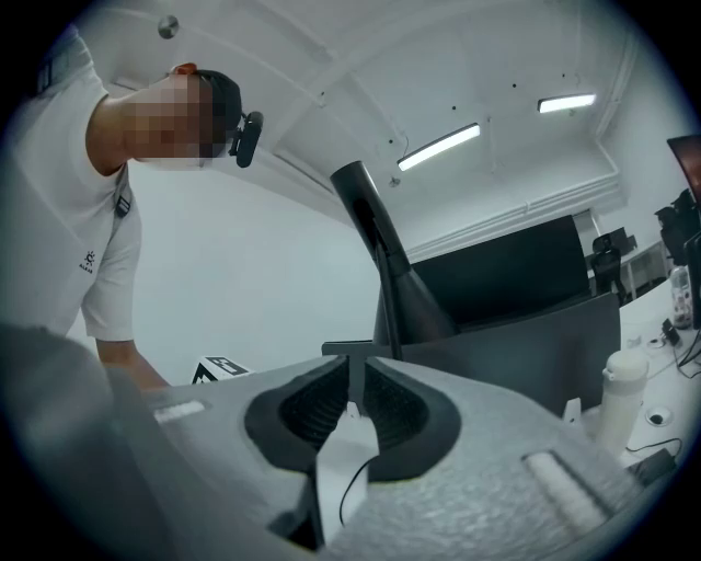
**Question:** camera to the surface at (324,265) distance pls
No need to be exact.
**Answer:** 2.0 meters

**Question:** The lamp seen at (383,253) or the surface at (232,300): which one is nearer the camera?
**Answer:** The lamp seen at (383,253)

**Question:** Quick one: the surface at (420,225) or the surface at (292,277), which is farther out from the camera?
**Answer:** The surface at (420,225)

